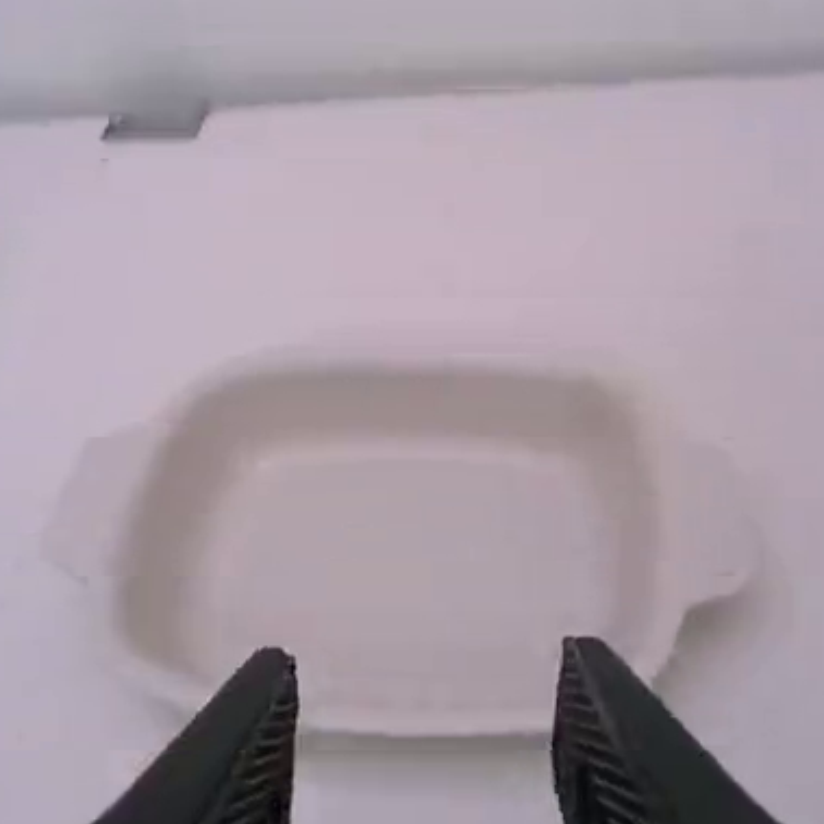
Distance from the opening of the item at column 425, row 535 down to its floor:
0.04 meters
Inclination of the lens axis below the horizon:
51°
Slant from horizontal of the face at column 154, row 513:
75°
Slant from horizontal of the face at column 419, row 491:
1°
